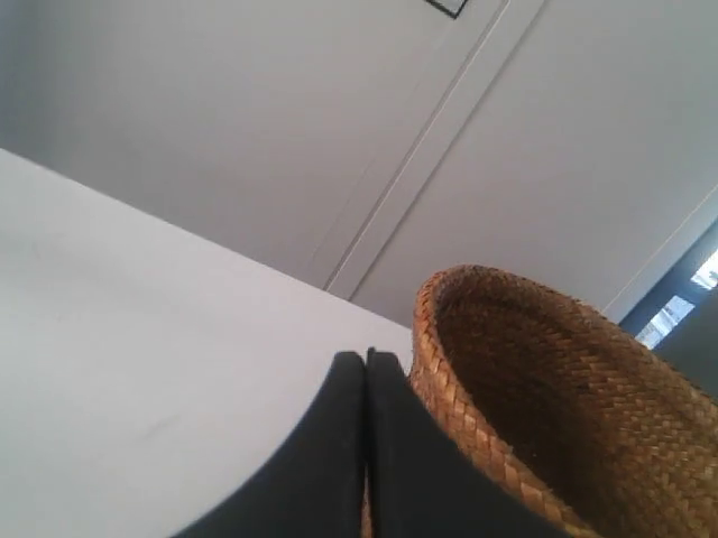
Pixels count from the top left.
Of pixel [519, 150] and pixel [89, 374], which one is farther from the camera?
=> pixel [519, 150]
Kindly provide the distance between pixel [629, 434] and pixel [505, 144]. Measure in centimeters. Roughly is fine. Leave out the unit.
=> 72
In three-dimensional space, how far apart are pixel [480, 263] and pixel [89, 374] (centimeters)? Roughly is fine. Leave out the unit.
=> 89
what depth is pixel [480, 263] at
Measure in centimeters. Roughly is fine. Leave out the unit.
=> 118
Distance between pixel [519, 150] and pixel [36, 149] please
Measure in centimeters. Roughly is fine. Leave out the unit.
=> 91
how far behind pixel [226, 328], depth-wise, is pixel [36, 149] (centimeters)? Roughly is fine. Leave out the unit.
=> 47
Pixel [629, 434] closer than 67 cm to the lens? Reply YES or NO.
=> YES
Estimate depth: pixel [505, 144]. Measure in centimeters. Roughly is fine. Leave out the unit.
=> 106
